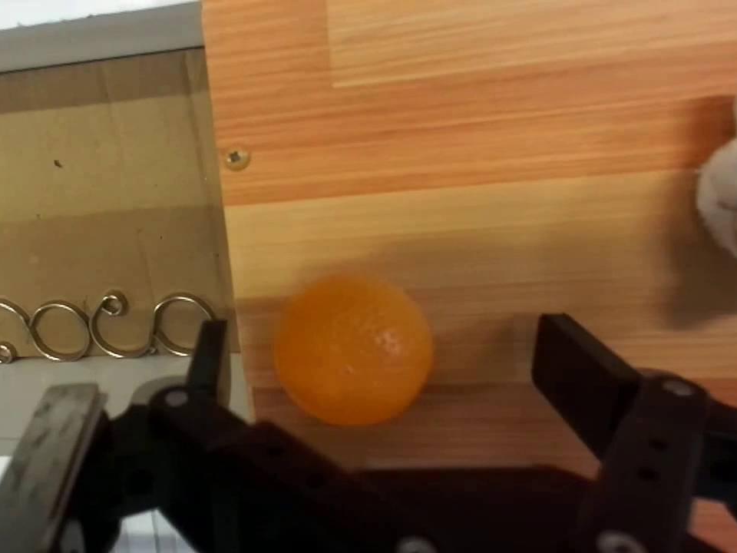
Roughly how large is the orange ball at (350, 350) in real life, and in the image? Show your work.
Real span: about 4.4 cm
Endpoints: (273, 350), (432, 350)
Apparent span = 432 - 273 = 159 px
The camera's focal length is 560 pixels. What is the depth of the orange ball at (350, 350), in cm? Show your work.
Depth = focal length * real span / apparent span = 560 * 4.4 / 159 = 15.5 cm
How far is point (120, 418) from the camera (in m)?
0.115
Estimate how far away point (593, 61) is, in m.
0.148
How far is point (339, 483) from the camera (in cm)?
8.4
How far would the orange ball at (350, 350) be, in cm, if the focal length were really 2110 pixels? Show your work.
Depth = focal length * real span / apparent span = 2110 * 4.4 / 159 = 58.4 cm
